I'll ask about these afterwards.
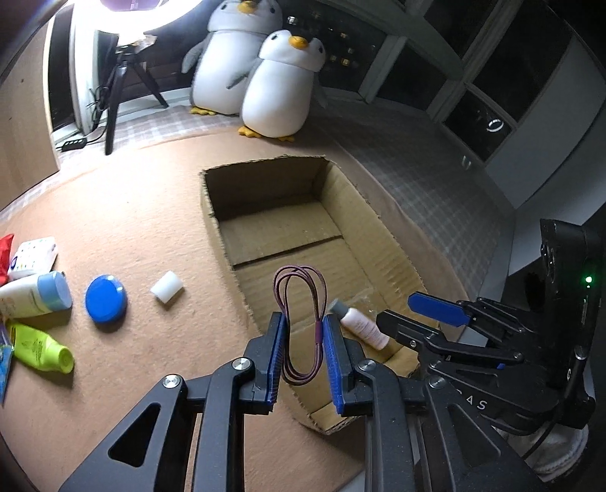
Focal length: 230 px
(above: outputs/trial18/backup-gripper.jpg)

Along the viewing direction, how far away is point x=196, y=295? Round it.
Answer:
Roughly 9 inches
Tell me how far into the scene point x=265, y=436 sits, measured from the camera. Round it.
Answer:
Roughly 7 inches
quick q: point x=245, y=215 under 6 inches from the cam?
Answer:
No
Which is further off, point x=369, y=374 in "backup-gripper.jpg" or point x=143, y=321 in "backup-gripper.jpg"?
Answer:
Point x=143, y=321 in "backup-gripper.jpg"
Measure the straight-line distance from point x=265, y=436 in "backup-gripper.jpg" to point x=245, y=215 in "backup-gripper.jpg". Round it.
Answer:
Roughly 10 inches
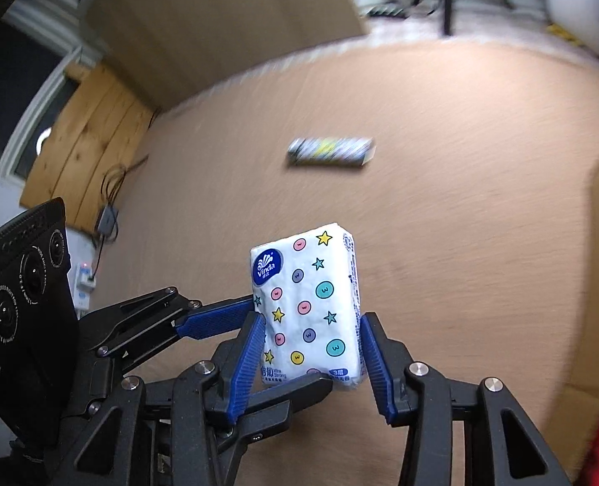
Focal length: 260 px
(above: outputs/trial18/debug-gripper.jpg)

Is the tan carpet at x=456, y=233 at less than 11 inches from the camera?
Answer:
Yes
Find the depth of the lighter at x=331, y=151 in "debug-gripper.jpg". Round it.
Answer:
Roughly 9 inches
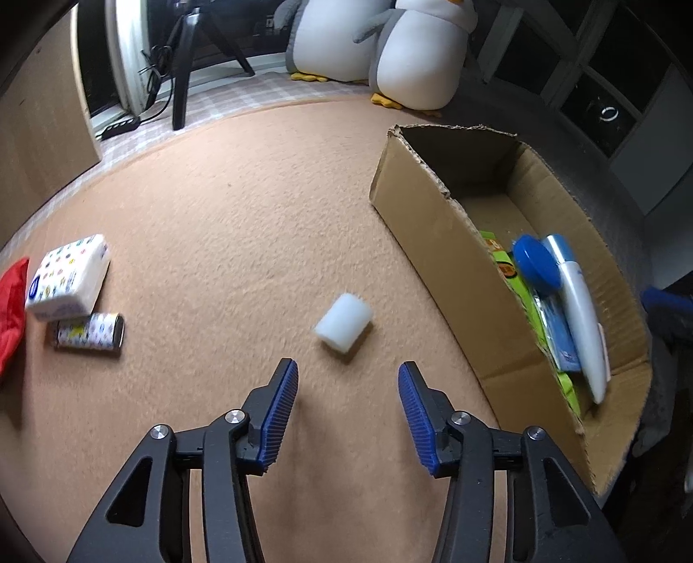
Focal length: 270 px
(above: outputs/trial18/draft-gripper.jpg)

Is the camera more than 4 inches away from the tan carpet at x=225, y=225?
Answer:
Yes
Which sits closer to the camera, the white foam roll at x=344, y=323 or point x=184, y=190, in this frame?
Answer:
The white foam roll at x=344, y=323
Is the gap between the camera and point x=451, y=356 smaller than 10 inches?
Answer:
Yes
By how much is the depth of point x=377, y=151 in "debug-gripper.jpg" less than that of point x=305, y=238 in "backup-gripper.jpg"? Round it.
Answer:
4 inches
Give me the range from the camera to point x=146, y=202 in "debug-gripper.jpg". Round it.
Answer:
Roughly 16 inches
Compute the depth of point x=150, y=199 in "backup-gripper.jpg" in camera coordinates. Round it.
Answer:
Roughly 10 inches
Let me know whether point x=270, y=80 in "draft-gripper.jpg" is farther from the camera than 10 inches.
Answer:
Yes
